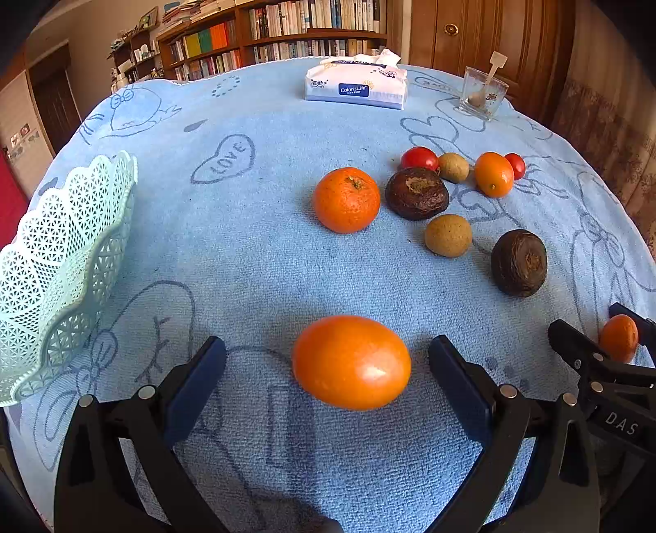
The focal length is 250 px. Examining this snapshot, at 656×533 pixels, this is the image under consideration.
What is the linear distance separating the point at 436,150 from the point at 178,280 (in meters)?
0.238

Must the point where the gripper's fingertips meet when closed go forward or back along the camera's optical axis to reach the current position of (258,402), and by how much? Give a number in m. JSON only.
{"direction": "back", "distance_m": 0.036}

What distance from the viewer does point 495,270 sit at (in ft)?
0.393

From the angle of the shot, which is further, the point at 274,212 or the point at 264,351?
the point at 274,212

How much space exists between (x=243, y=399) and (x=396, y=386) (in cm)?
6.4

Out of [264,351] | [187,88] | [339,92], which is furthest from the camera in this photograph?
[187,88]

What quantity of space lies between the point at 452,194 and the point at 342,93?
198 mm

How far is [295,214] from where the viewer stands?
0.521 feet

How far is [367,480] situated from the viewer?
7.2cm

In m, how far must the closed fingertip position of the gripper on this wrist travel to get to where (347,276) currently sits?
0.033

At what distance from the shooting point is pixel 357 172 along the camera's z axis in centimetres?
13.5

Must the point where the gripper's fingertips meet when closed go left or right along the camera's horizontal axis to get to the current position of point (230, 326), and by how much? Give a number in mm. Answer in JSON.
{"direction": "left", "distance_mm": 46}

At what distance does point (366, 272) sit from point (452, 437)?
94 mm

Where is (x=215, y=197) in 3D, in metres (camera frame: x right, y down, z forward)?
(-0.083, -0.054, 0.171)

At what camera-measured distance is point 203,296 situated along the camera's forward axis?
125 millimetres

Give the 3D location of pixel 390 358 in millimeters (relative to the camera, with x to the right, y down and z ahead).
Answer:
(22, 30, 78)

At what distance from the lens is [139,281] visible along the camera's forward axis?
5.09 inches

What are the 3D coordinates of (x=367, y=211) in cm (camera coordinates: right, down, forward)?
(2.3, -3.1, 13.3)

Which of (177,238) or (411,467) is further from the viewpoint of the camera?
(177,238)

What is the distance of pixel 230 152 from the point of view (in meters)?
0.208

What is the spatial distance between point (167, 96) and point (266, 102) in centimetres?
24.2

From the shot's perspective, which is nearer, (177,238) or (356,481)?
(356,481)

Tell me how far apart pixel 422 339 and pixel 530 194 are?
197mm

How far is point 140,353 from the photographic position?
10.3cm

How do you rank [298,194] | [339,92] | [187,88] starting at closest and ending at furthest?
[298,194] < [339,92] < [187,88]

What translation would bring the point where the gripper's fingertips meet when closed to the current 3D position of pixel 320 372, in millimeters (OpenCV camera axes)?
(-2, -2, -54)

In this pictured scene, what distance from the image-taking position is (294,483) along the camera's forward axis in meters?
0.072
